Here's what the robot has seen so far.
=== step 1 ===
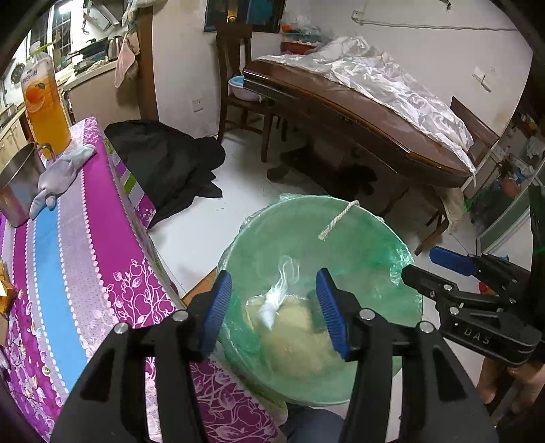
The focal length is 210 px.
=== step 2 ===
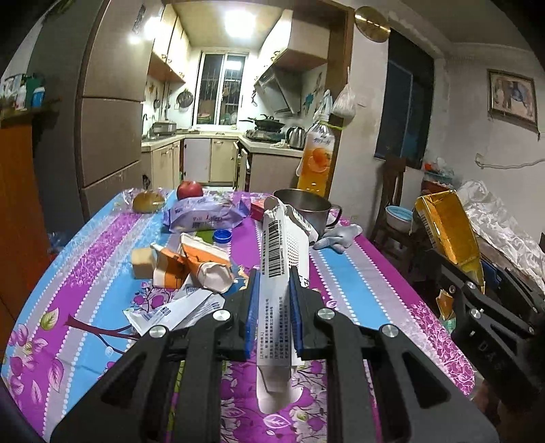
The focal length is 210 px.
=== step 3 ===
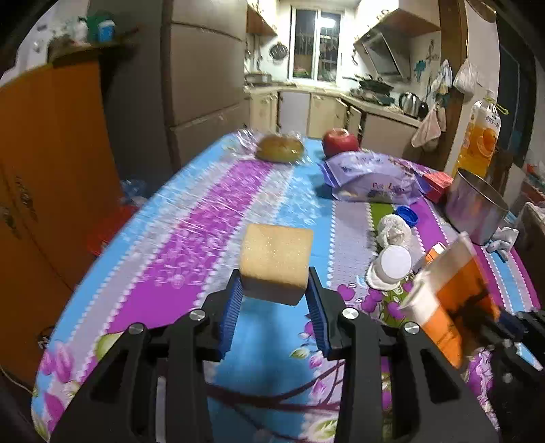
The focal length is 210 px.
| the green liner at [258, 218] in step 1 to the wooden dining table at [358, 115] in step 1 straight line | 415 mm |
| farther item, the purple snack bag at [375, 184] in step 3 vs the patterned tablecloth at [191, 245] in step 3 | the purple snack bag |
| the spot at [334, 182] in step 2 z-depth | 1539 mm |
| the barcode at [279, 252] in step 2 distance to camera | 123 mm |
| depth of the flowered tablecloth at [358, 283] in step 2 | 375 mm |
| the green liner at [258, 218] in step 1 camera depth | 235 mm |
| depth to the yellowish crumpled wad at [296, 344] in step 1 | 279 mm |
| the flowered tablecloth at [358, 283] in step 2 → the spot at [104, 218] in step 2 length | 660 mm |
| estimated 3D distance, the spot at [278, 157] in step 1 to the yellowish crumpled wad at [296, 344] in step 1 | 1411 mm |
